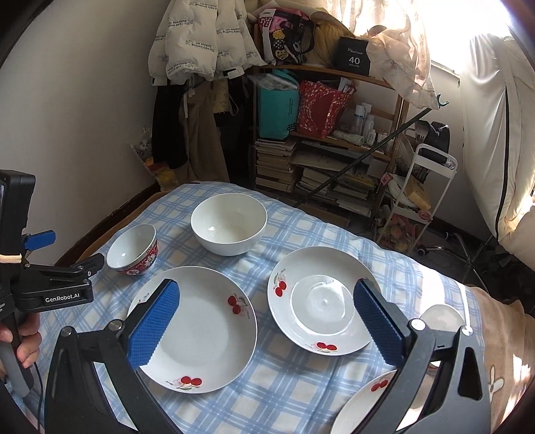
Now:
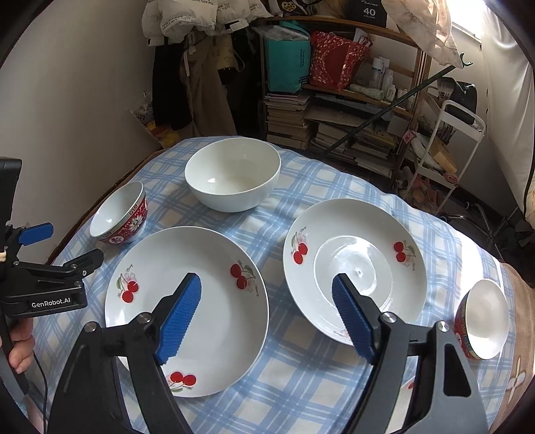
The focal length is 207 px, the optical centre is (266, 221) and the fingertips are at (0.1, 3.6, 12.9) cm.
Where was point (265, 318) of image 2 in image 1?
[254, 335]
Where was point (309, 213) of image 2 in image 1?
[288, 258]
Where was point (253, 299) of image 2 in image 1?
[246, 321]
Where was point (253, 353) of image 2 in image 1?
[245, 361]
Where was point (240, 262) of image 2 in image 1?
[235, 294]
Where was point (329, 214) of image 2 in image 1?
[304, 259]
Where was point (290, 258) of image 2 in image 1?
[272, 292]
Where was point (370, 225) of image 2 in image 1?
[337, 267]
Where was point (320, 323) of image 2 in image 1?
[296, 339]
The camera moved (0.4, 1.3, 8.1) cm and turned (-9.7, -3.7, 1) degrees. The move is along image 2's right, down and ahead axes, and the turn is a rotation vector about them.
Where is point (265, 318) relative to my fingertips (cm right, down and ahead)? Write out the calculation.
In image 1: (254, 335)
Lens distortion: too large to triangulate
Depth ≈ 17.7 cm
Right of the camera ≈ -0.1 cm
Down from the camera ≈ 9.0 cm
Offset = (right, down, depth) − fingertips = (-0.1, 9.0, 17.7) − (0.1, 3.6, 12.9) = (-0.2, 5.4, 4.8) cm
Between the fingers? no
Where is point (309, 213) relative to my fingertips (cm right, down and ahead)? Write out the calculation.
In image 1: (288, 258)
Lens distortion: small
With the camera's turn undone = (288, 258) rotated by (9.7, 3.7, -1) degrees = (302, 222)
Disparity in y = 222 − 213 = 9 px, too small to triangulate
Depth ≈ 24.4 cm
Right of the camera = (x − centre x) × depth / focal length = (309 − 266) × 24.4 / 207 = 5.1 cm
Down from the camera = (y − centre y) × depth / focal length = (213 − 221) × 24.4 / 207 = -0.9 cm
Offset = (right, down, depth) − fingertips = (5.1, -0.9, 24.4) − (0.1, 3.6, 12.9) = (5.0, -4.5, 11.5) cm
Between the fingers? no
